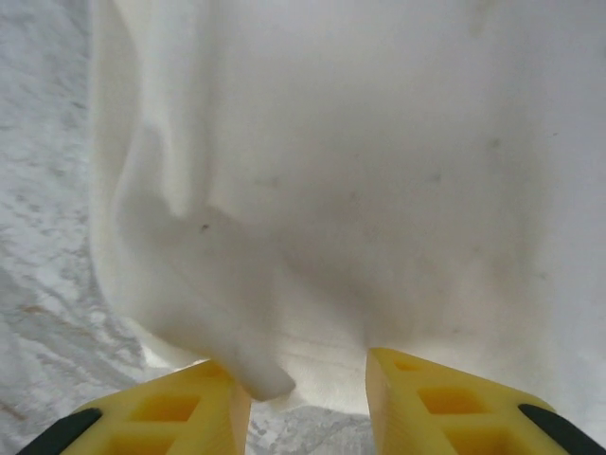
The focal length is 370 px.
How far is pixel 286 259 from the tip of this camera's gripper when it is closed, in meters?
0.028

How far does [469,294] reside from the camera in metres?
0.097

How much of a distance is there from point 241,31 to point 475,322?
0.303 feet

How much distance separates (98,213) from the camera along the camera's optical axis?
92mm

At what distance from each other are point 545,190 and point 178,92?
0.284 ft

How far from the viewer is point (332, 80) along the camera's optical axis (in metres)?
0.078

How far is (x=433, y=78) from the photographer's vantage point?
0.255 ft

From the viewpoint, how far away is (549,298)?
9.7 cm

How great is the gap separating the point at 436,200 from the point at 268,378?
0.066 m

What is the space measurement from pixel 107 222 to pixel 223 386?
5.1 cm

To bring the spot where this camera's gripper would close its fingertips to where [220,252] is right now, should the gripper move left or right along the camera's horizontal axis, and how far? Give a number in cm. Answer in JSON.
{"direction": "left", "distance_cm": 2.2}

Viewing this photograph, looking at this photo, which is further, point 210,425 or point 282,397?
point 282,397

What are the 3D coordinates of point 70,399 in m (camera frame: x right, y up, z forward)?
(-0.075, -0.055, 0.118)

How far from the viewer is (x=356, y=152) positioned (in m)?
0.084

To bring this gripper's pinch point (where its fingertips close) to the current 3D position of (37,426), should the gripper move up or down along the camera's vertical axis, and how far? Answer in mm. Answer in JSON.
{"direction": "down", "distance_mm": 31}

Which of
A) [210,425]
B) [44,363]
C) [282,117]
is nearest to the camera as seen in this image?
[210,425]

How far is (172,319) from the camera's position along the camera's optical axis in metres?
0.098

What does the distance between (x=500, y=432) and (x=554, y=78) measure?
0.230ft

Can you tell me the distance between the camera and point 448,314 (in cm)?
9.9

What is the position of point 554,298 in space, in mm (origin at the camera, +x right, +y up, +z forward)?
(66, -19, 97)

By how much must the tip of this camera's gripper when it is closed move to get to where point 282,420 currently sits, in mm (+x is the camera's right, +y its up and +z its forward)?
(-8, -26, 25)

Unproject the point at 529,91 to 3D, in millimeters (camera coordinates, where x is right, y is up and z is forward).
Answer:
(48, 29, 78)

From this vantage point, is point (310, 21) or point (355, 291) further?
point (355, 291)

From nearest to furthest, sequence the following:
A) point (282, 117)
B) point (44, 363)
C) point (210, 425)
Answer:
1. point (210, 425)
2. point (282, 117)
3. point (44, 363)

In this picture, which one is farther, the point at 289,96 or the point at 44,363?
the point at 44,363

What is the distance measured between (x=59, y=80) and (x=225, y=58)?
0.037m

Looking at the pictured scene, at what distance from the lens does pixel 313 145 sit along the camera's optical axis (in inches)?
3.29
